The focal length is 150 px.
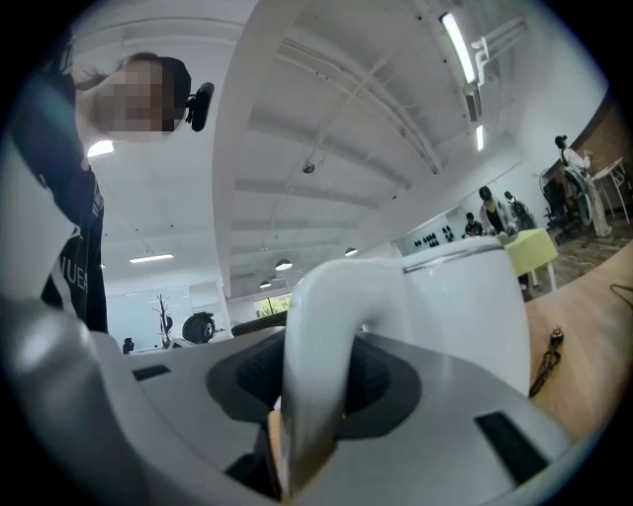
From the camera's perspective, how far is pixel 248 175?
2.886m

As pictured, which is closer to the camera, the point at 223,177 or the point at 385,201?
the point at 223,177

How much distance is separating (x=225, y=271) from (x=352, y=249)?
4.800m

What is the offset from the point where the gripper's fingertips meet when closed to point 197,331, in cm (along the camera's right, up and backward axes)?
(-71.0, -40.5, -56.9)

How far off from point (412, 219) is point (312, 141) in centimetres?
486.2

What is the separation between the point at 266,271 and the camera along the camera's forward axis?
25.603 feet

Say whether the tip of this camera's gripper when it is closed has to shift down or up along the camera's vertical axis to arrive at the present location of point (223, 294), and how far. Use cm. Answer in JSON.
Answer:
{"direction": "down", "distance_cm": 129.8}

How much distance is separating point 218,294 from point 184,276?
1329mm

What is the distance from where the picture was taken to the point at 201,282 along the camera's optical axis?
4.205 meters

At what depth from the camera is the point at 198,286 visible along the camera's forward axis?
4127mm

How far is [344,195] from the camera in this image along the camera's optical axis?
15.550 ft

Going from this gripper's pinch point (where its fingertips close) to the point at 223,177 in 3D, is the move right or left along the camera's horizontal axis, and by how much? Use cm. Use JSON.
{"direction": "left", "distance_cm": 84.6}

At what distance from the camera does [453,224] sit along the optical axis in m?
5.005

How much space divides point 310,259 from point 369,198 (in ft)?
14.271

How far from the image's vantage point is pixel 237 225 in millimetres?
4228

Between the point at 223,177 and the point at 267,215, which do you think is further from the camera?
the point at 267,215

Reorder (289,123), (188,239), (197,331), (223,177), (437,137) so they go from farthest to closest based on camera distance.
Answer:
(188,239), (437,137), (289,123), (223,177), (197,331)

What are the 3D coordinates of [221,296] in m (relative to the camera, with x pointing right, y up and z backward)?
(-3.258, -1.432, -4.355)

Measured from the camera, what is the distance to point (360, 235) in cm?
713.4

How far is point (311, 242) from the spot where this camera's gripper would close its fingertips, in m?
6.872

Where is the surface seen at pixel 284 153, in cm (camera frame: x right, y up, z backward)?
(-70.5, 207.7, -268.6)

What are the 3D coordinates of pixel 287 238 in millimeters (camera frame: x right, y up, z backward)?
(-1273, 634, -5958)

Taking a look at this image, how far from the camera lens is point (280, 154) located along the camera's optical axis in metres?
2.673

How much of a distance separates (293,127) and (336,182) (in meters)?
2.091

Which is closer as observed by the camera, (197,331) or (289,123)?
(197,331)

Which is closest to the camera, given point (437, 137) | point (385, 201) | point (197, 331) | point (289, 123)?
point (197, 331)

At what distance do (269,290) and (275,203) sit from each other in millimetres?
5192
